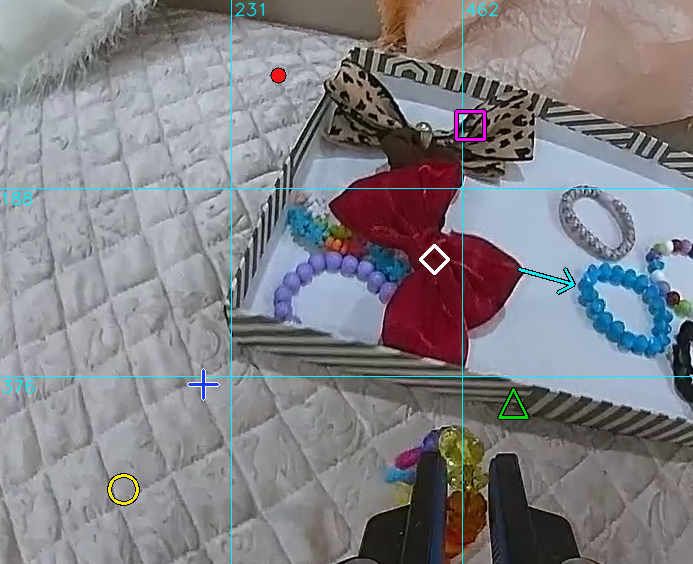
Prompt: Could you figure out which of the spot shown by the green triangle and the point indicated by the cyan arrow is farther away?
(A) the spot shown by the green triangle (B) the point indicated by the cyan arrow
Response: B

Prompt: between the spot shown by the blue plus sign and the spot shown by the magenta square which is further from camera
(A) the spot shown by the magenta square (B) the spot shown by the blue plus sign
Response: A

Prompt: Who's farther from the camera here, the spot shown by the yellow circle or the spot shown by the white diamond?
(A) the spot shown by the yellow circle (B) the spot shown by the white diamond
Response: B

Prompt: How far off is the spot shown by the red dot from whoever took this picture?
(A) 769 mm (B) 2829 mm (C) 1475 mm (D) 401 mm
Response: D

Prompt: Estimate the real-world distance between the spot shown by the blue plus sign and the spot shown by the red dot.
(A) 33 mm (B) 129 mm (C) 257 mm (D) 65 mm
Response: C

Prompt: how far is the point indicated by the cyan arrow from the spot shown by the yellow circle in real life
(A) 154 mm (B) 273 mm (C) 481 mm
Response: B

